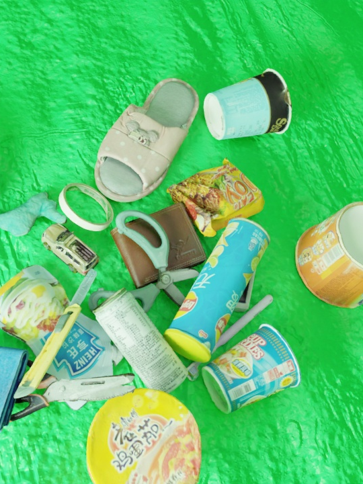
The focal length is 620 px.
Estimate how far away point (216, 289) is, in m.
0.84
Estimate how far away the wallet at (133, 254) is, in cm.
92.7
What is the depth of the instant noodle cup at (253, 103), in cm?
104.1
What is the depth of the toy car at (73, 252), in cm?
89.0
